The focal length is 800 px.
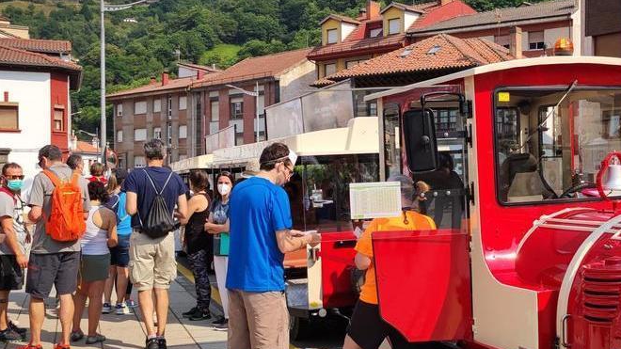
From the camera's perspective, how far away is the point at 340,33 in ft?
190

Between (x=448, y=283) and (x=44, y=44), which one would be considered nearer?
(x=448, y=283)

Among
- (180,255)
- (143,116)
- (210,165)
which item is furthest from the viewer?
(143,116)

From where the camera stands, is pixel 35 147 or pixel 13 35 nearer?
pixel 35 147

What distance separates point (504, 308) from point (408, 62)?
87.0 feet

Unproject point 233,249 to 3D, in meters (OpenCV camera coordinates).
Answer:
(-0.50, 0.50, 5.33)

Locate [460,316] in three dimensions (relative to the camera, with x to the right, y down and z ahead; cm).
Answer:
(94, 89, 488)

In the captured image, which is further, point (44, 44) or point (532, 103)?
point (44, 44)

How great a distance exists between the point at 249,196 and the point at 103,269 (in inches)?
137

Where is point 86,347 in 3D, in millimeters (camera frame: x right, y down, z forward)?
(-2168, 1694, 8075)

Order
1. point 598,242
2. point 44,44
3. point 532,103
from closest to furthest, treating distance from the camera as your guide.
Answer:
1. point 598,242
2. point 532,103
3. point 44,44

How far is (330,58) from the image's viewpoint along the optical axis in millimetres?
55619

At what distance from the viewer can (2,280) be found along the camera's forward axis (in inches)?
326

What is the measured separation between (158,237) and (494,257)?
3.91 metres

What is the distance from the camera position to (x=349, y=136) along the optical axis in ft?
32.1

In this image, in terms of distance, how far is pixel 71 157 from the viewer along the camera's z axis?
28.2ft

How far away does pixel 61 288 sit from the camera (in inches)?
302

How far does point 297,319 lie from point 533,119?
4.04 m

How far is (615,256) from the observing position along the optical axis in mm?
3977

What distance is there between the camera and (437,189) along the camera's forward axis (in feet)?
18.3

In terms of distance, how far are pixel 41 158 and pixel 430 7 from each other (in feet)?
170

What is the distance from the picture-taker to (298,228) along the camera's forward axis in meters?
8.92

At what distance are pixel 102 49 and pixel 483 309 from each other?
994 inches
